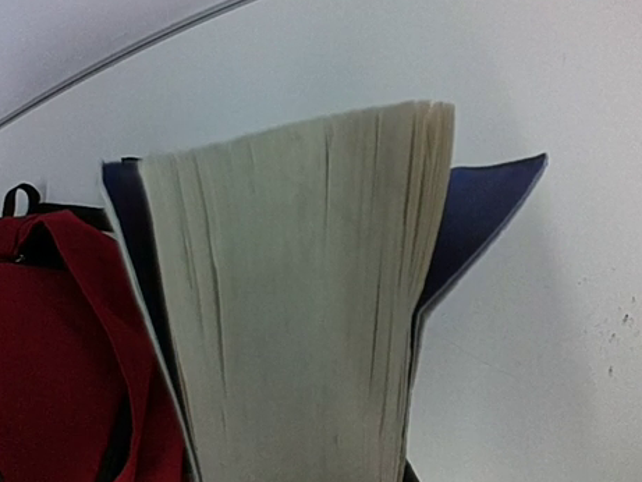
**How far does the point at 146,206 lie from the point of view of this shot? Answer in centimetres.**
5.3

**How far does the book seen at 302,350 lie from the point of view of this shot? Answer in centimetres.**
6.0

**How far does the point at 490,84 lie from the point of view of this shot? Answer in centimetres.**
34.5

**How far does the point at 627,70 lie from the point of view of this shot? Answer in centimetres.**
30.3

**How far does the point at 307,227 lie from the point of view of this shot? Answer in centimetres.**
5.9

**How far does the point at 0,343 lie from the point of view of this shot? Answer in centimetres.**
30.8

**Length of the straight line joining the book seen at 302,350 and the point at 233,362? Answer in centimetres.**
0.9

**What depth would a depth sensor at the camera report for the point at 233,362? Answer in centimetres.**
5.7

